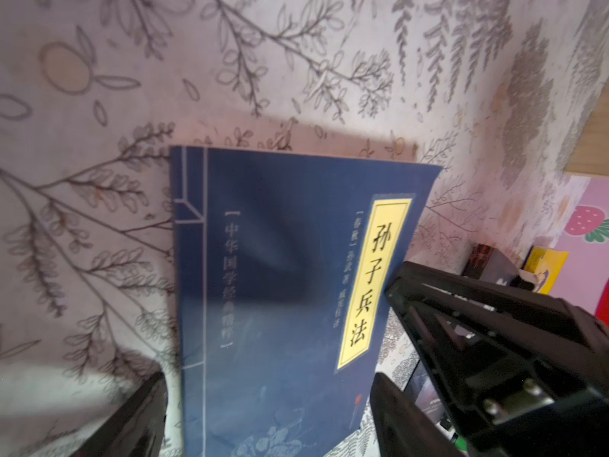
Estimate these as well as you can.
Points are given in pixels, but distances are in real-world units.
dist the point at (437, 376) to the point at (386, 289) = 47 millimetres
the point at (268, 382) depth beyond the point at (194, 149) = 50 millimetres
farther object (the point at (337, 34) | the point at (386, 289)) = the point at (386, 289)
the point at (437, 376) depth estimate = 141 millimetres
